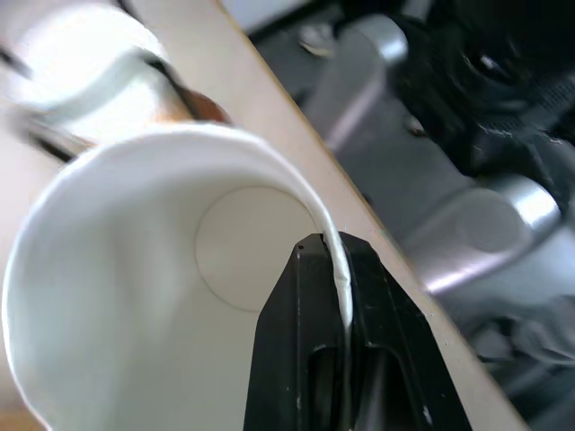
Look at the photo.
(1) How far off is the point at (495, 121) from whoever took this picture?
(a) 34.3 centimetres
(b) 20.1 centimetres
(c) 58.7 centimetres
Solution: a
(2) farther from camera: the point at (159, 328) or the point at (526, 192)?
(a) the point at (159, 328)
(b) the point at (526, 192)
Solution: b
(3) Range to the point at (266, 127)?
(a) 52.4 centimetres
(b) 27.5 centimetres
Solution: b
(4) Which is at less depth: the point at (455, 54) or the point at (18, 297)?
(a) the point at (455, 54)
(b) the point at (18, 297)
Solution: b
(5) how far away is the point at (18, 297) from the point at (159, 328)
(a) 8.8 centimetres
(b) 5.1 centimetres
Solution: b
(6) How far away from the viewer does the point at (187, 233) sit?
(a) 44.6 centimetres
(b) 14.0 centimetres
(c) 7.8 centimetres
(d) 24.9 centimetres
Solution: b
